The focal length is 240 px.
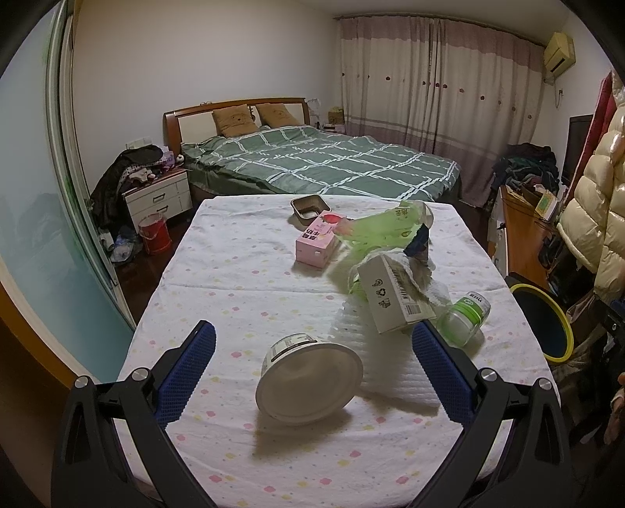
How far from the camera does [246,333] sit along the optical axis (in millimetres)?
278

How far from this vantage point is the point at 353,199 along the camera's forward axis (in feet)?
1.816

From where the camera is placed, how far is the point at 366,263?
9.16 inches

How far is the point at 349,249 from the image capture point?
422 mm

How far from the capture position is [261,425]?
187 millimetres

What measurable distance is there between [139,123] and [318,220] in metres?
2.223

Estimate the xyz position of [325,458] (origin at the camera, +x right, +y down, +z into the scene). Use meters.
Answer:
(0.014, 0.183, 0.162)

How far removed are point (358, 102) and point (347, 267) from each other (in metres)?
3.484

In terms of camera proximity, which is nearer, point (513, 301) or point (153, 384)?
point (153, 384)

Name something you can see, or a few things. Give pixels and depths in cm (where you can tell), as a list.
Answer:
- foil tray (309, 207): 51.4 cm
- white carton (395, 297): 20.6 cm
- nightstand (156, 195): 161.8 cm
- white paper cup (309, 385): 22.2 cm
- sliding wardrobe door (35, 219)
- green lid (465, 317): 24.0 cm

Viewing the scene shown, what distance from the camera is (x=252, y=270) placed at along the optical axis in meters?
0.374

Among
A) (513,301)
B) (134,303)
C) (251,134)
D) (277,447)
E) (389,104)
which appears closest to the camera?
(277,447)

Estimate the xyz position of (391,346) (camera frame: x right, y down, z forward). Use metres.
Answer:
(0.082, 0.089, 0.220)

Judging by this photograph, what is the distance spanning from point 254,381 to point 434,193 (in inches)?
50.68

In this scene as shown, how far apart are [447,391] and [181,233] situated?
2085mm

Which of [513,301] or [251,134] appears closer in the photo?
[513,301]

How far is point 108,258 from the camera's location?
141.3 cm

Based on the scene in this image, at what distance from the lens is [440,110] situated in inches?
90.31
